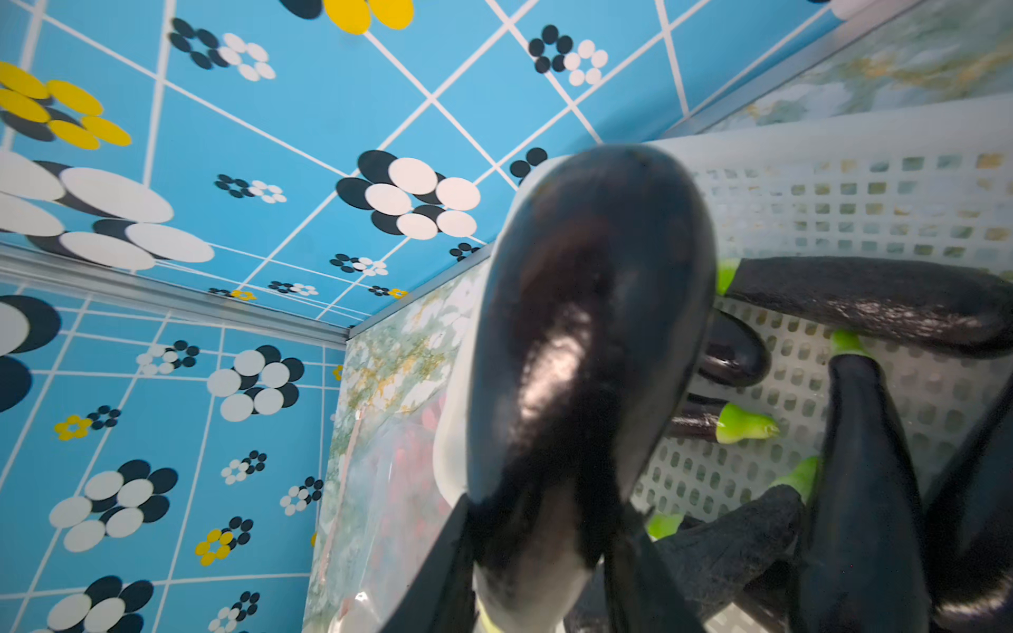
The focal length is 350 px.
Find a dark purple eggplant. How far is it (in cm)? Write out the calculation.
Position in the image: (736, 354)
Opposite edges: (728, 385), (745, 324)
Apparent size = sqrt((745 - 728)^2 + (385 - 324)^2) = 63 px
Physical size ≈ 3.8 cm
Distance = focal length * physical size / apparent size = 350 * 3.8 / 63 = 21.1 cm
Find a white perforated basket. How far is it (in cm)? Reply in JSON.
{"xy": [895, 183], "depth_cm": 17.6}
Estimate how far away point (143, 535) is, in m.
0.521
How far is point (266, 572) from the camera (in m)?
0.608
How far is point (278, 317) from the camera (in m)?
0.705
